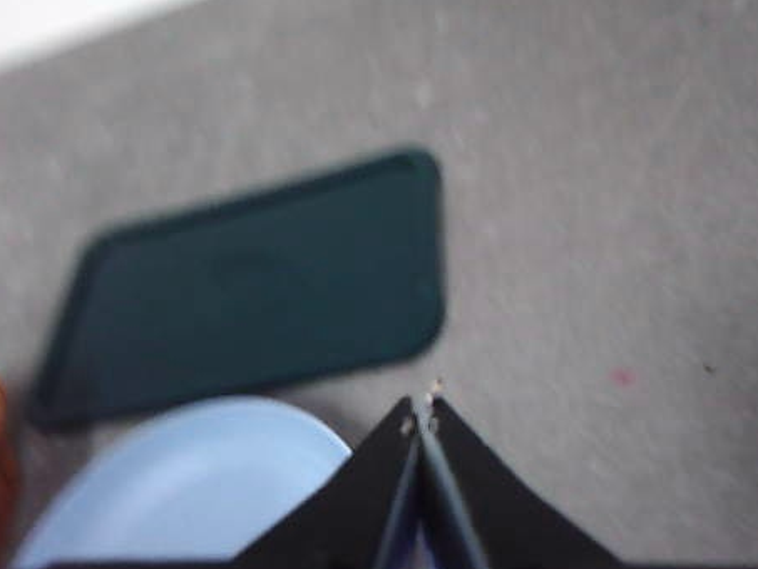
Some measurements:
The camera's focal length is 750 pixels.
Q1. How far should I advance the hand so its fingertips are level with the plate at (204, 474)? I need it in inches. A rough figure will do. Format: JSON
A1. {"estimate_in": 9}

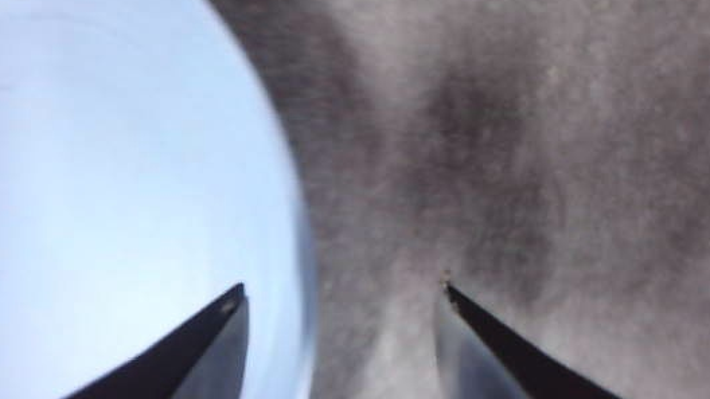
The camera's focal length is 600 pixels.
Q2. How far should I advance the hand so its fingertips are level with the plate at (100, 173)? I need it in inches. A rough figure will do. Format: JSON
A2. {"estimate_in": 2}

